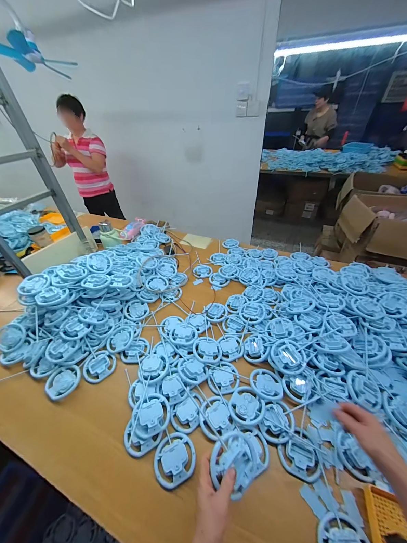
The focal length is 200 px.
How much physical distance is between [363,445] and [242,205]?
223.2 centimetres

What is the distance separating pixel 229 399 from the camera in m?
0.62

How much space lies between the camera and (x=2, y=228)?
4.592 ft

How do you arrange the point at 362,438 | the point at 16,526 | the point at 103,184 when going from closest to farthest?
the point at 362,438, the point at 16,526, the point at 103,184

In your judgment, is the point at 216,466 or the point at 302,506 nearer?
the point at 216,466

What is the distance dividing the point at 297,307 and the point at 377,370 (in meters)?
0.30

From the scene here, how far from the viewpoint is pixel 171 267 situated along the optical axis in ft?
3.56

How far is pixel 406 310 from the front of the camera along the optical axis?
72.9 cm

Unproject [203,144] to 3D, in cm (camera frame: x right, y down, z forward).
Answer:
(-0.2, -137.9, 214.4)

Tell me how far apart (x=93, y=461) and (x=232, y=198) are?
238.4 cm

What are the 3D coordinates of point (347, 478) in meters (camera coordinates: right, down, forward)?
(0.379, 0.544, 0.519)

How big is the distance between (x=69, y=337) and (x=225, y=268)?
2.403 feet

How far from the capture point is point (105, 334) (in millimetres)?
784

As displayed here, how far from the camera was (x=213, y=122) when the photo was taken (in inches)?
76.90

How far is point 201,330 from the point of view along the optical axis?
795 mm

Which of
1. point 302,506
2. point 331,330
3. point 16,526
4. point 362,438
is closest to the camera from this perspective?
point 362,438

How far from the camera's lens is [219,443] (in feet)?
1.37

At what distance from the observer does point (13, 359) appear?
2.416ft

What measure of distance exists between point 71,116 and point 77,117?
0.152ft

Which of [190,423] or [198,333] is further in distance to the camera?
[198,333]

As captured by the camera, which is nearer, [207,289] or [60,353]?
[60,353]

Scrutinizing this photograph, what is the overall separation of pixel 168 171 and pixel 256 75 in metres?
1.32

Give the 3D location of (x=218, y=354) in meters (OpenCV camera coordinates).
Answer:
(0.056, 0.303, 0.721)
